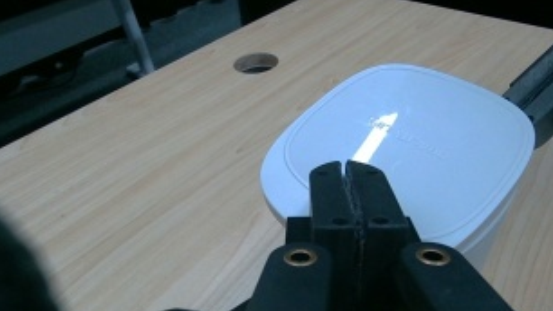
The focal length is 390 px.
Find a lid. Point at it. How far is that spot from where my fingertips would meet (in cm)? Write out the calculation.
Where the fingertips would meet: pixel (351, 209), depth ≈ 11.2 cm
Lid: pixel (407, 120), depth ≈ 13.7 cm
Forward = object depth − fingertip depth = 13.7 − 11.2 = 2.5 cm
Right of the fingertips ≈ 2.2 cm
Down from the fingertips ≈ -3.1 cm
Straight-line distance = √(forward² + right² + down²) = √(2.5² + 2.2² + (-3.1)²) = 4.5 cm
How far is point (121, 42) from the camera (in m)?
2.090
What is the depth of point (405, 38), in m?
0.464
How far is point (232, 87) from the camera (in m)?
0.403
